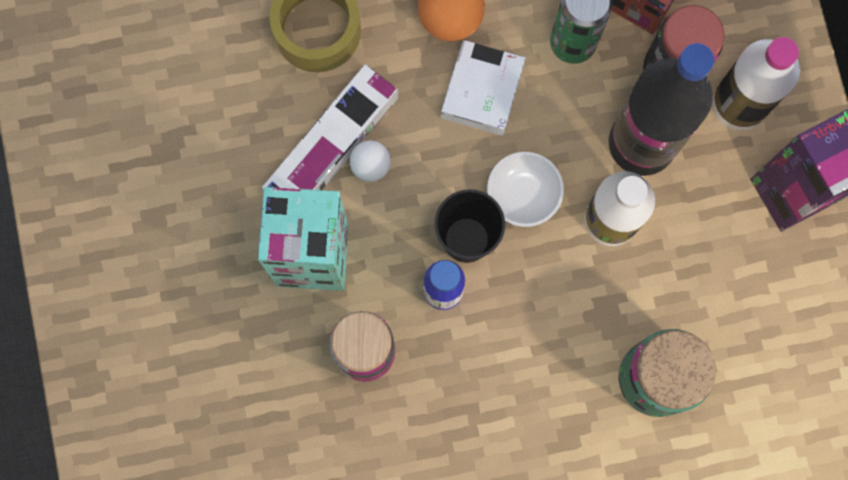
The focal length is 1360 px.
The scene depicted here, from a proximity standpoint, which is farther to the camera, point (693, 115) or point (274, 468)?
point (274, 468)

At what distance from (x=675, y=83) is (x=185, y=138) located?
557mm

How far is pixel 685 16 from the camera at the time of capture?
1406 mm

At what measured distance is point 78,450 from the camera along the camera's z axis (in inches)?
57.02

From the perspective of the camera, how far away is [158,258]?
148.5 centimetres

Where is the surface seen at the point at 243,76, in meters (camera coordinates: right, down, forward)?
(-0.201, -0.182, 1.521)

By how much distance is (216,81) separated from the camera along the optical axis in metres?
1.520

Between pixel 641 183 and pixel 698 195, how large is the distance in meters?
0.172

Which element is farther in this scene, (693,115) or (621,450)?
(621,450)

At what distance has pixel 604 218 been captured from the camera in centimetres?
139.0

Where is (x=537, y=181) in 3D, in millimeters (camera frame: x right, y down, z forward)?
(125, -64, 1498)

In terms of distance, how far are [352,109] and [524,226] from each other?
0.737 ft

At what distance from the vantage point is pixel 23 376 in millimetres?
2135

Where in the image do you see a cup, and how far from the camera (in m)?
(469, 225), 1.489 m

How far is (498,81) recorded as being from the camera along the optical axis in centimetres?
149.1

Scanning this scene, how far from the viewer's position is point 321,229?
1.303m

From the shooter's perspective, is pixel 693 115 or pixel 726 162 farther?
pixel 726 162

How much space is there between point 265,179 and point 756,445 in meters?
0.602

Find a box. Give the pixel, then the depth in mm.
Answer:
(482, 87), 1490 mm
